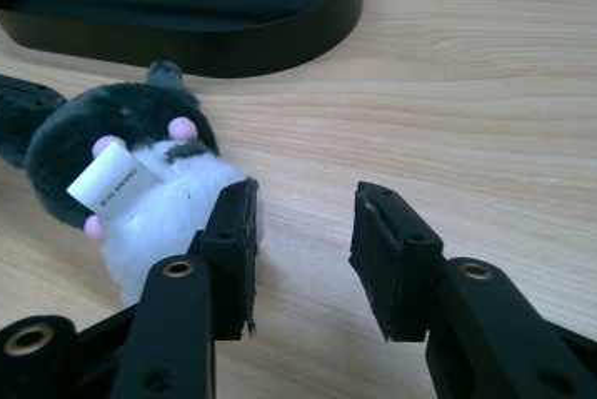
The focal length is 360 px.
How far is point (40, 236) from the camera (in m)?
0.17
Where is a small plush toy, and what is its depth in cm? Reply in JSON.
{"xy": [142, 119], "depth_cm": 11.6}
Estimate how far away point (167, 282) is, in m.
0.06
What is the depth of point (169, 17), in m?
0.26
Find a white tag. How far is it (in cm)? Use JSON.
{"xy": [115, 179], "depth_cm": 8.8}
